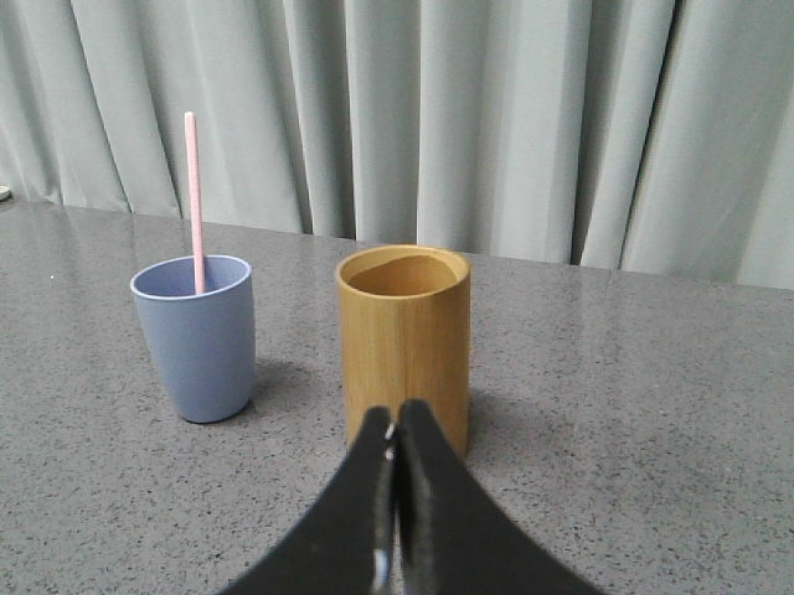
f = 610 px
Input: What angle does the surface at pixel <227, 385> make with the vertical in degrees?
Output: 9°
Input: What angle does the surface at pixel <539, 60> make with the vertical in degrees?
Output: 1°
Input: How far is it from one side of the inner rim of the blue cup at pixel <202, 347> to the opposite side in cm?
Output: 7.2 cm
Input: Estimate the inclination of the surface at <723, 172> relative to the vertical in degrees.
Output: 2°
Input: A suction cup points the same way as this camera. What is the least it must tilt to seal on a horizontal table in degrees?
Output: 65°
